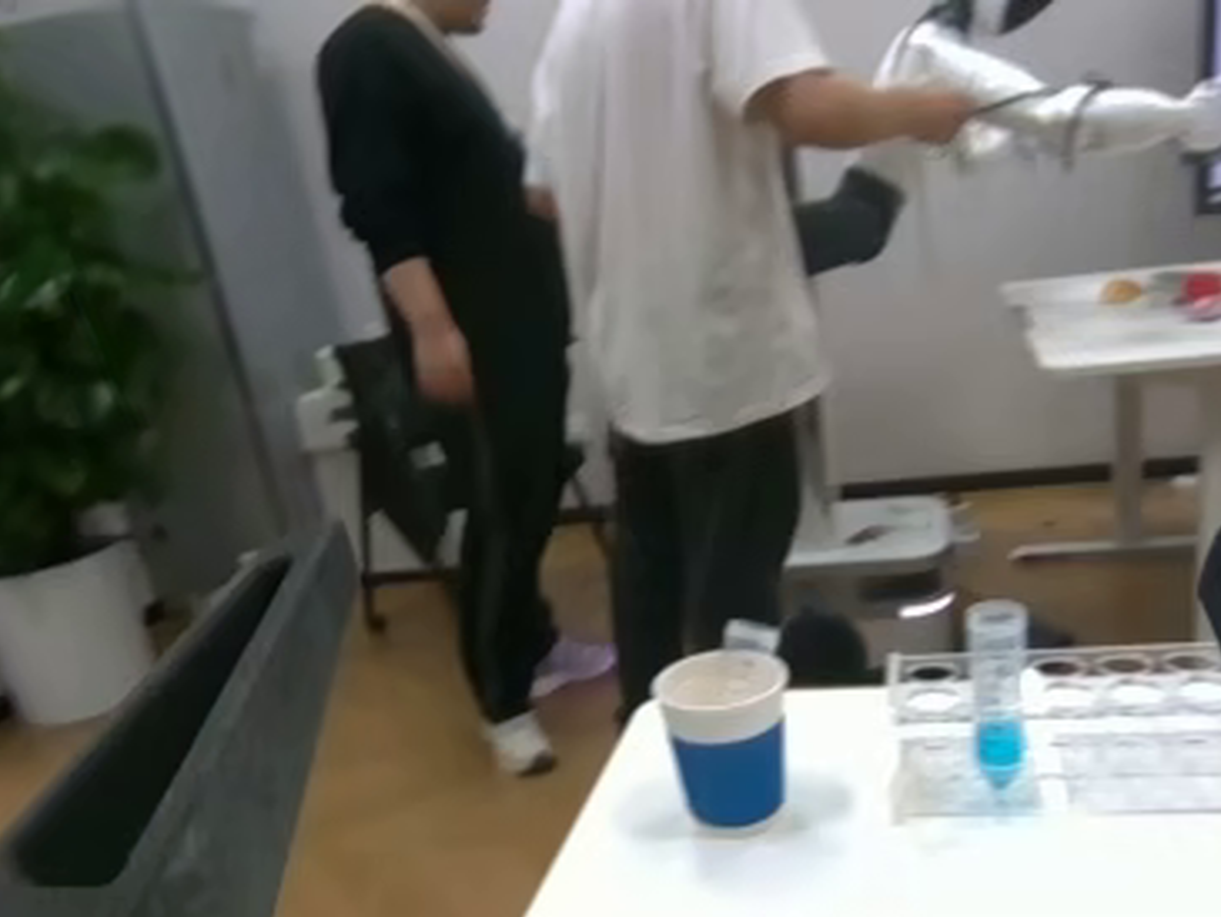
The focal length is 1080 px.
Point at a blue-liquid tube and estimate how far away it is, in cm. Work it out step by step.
Position in the image: (998, 620)
Opposite edges: (996, 604), (996, 788)
Apparent span = 788 − 604 = 184 px
Physical span ≈ 10.6 cm
Distance from the camera = focal length × physical span ÷ apparent span = 1080 × 10.6 ÷ 184 = 62.2 cm
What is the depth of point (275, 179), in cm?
331.2
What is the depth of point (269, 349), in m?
3.230
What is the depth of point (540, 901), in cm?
60.5
